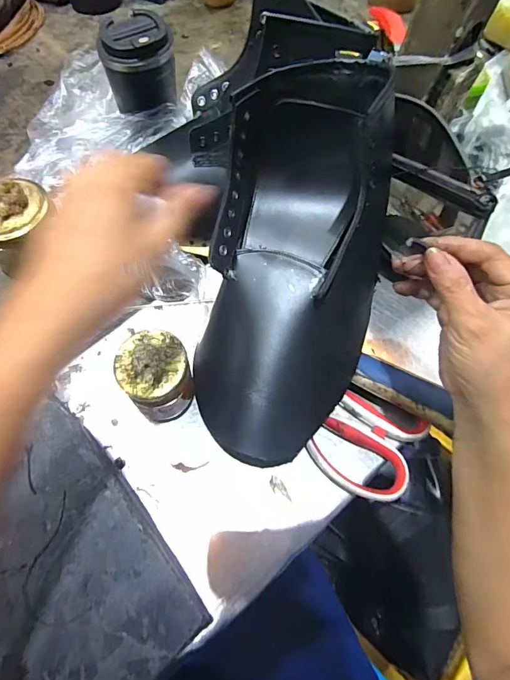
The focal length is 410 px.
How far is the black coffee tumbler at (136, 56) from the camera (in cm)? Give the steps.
Opposite edges: (137, 9), (137, 114)
True span ≈ 12.5 cm
Span in the image = 114 − 9 = 105 px
Distance = focal length × true span ÷ span in the image = 410 × 12.5 ÷ 105 = 48.8 cm
